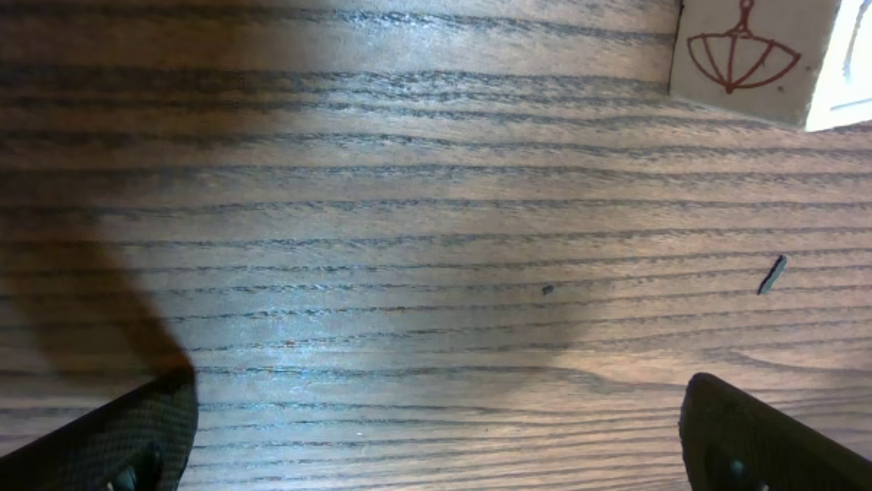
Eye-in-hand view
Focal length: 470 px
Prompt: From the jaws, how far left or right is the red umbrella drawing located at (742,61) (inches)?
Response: 2 in to the right.

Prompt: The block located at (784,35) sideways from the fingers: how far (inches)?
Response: 2 in to the right.

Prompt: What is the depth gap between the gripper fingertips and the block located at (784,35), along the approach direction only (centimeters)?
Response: 1 cm.

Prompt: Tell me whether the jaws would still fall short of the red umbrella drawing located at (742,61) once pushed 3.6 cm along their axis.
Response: Nope.

